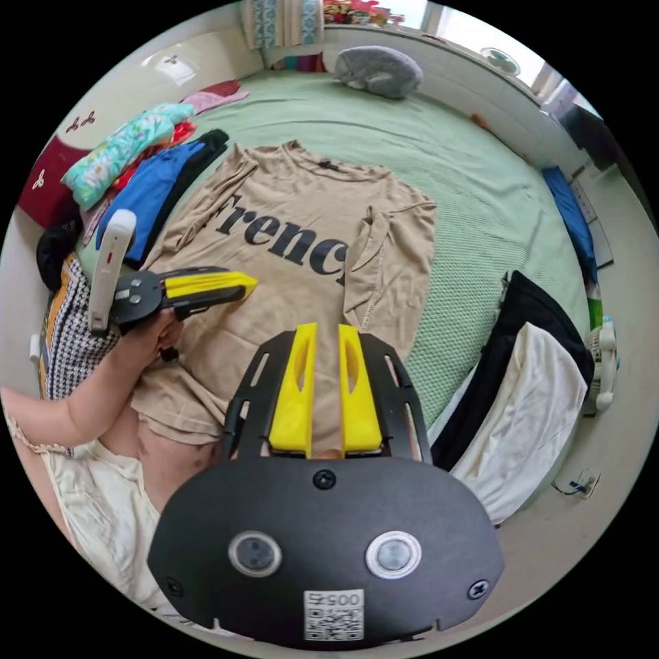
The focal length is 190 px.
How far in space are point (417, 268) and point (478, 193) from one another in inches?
12.38

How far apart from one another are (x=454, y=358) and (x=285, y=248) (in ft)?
0.948

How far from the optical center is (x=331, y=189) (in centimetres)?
27.6

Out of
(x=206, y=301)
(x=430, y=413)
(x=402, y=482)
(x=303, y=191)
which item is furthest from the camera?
(x=303, y=191)

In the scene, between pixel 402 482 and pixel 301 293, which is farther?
pixel 301 293

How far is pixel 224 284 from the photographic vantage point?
21.6 centimetres

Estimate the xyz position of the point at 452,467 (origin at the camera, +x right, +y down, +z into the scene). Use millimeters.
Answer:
(139, 154, 160)

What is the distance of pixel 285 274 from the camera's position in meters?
0.255

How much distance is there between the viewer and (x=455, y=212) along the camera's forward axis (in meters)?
0.274

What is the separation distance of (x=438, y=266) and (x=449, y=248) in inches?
1.87

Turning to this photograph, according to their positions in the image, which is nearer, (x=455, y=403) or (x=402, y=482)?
(x=402, y=482)

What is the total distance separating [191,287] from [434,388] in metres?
0.336

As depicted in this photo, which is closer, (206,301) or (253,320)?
(206,301)

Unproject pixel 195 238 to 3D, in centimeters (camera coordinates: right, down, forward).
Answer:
(-24.1, -16.7, 26.4)

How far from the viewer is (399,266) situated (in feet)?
0.821

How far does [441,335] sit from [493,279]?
15.8 cm

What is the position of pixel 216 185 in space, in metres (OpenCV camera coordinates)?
(-0.218, -0.279, 0.257)

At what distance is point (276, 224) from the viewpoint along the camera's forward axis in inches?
10.47

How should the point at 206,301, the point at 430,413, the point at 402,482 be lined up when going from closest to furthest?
the point at 402,482 < the point at 206,301 < the point at 430,413

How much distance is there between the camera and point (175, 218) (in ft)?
0.876

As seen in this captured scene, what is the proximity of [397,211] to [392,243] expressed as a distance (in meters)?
0.071

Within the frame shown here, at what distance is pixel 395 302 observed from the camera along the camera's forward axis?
24.3cm

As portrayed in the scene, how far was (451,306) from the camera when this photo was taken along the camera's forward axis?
24.4cm
